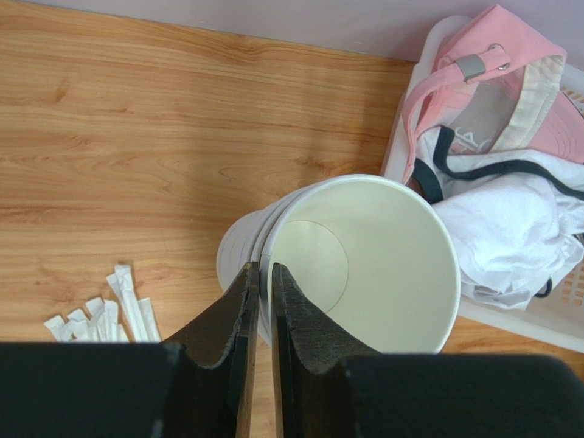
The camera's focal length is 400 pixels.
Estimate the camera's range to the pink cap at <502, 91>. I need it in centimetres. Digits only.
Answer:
41.2
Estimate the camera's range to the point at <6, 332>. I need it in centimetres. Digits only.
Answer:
34.6
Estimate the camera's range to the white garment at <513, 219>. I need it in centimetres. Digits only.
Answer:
41.2
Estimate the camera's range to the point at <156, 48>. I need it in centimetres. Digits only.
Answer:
39.3
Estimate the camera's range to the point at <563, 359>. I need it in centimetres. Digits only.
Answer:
53.5
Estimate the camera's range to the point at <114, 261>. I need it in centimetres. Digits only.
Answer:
37.6
